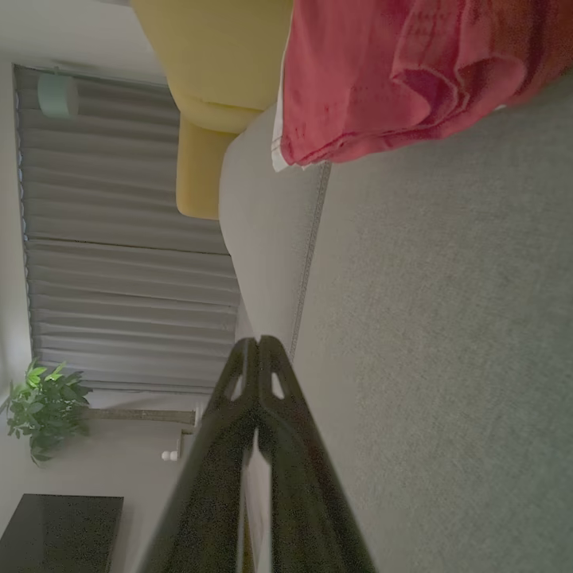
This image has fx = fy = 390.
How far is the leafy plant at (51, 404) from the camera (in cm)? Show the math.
Real span: about 75.1 cm
Edges: (16, 436), (81, 377)
Span in the image = sqrt((81 - 16)^2 + (436 - 377)^2) = 88 px
Distance = focal length * real span / span in the image = 390 * 75.1 / 88 = 332.8 cm
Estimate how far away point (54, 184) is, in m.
3.406
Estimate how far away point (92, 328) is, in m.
3.938
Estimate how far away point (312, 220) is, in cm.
56.2
